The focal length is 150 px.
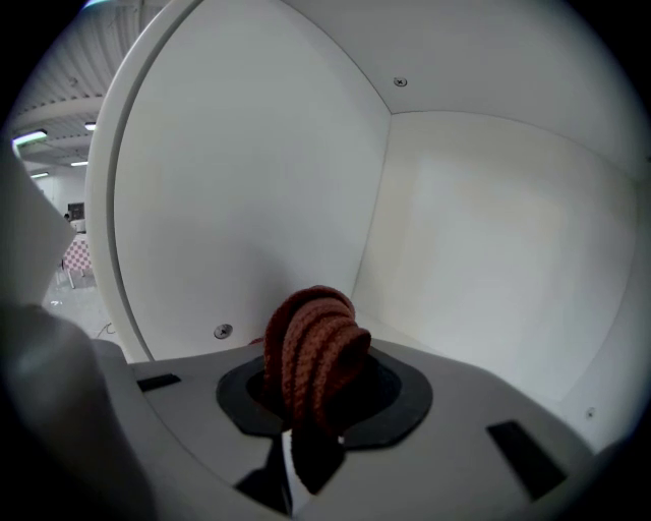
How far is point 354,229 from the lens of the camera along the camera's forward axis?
17.7 cm

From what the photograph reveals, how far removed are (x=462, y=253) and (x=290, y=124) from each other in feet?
0.66

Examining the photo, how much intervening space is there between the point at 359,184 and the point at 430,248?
11.0cm

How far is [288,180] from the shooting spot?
0.10 metres

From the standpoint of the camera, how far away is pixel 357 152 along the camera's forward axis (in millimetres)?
141

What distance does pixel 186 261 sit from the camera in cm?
6.8

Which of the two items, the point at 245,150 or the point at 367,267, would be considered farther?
the point at 367,267

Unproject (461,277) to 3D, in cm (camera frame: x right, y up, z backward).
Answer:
(14.9, -2.1, -13.8)

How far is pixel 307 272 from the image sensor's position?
143 millimetres

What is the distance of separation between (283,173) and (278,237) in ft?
0.15

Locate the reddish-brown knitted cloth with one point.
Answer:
(313,350)

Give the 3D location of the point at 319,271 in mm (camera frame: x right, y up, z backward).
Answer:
(-7, -13, -155)

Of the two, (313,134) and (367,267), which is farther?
(367,267)

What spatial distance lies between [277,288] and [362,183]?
14.3 cm

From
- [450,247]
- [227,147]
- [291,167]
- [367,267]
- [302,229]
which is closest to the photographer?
[227,147]

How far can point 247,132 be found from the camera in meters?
0.07

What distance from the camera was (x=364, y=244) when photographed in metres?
0.20

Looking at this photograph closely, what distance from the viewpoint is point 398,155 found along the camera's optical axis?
0.17 meters
